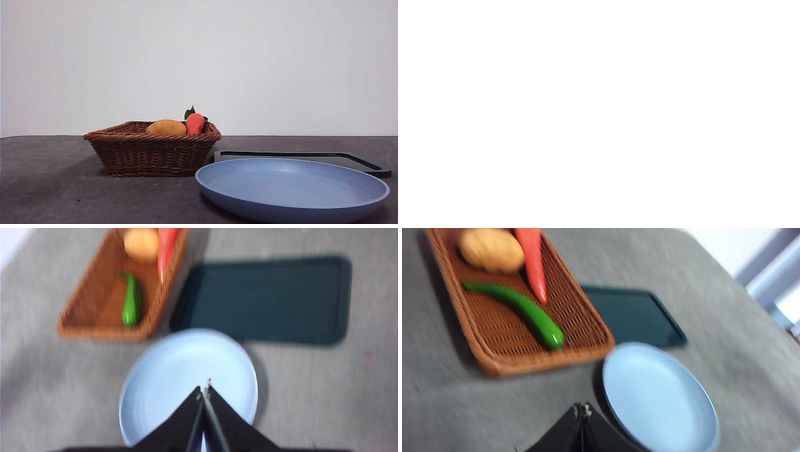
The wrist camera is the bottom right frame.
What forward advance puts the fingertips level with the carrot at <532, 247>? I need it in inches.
15.8 in
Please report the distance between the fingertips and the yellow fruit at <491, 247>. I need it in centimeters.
37.9 cm
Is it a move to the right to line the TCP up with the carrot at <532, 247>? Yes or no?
no
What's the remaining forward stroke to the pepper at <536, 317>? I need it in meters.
0.296 m
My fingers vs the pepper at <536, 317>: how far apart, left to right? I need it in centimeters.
left: 6.1 cm
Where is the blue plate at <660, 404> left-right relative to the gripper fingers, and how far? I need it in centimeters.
right: 12.1 cm
